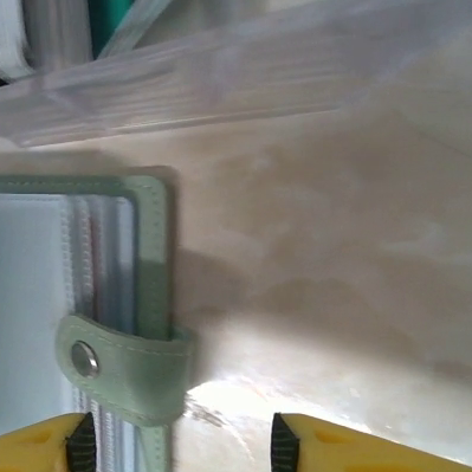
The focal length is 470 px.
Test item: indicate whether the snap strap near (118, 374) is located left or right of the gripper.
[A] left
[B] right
A
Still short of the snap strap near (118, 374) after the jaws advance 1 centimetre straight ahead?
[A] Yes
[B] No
A
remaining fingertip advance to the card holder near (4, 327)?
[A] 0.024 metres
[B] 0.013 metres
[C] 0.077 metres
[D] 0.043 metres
D
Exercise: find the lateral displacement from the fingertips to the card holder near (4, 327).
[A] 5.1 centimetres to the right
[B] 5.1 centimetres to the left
B
